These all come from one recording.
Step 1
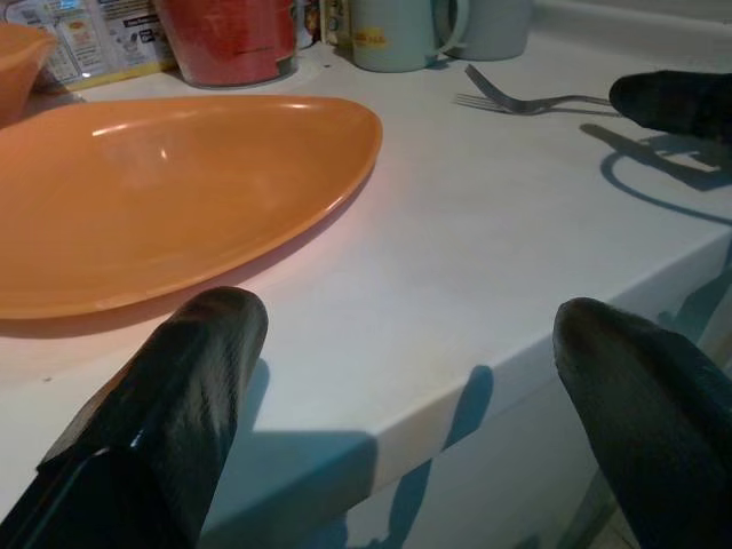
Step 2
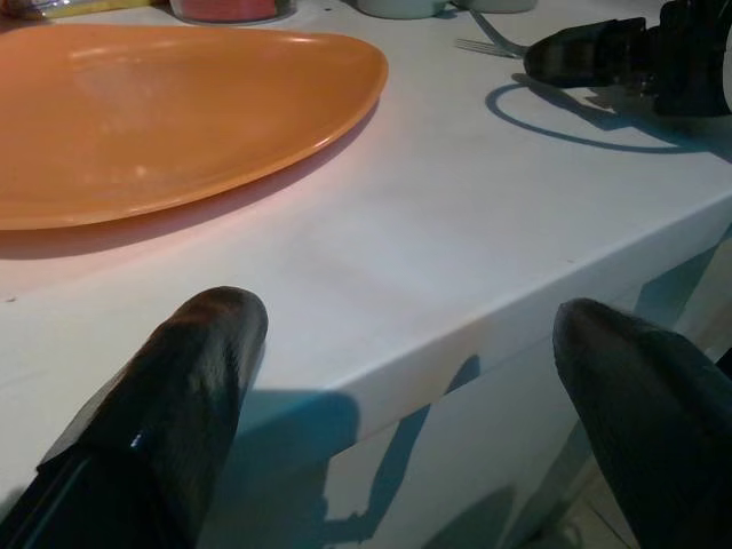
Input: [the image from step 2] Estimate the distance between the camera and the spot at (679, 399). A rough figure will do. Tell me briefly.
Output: Somewhere near 63 millimeters.
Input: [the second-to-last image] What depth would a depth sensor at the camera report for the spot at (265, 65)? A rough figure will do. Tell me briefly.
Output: 398 millimeters.
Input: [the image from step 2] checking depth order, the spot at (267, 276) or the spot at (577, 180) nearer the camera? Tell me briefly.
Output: The spot at (267, 276) is nearer the lens.
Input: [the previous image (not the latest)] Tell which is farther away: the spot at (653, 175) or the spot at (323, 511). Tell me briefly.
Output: The spot at (653, 175).
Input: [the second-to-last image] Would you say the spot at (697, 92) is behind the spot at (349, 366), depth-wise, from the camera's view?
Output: Yes.
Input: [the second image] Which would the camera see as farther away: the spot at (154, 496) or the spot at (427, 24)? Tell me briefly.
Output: Farther: the spot at (427, 24)
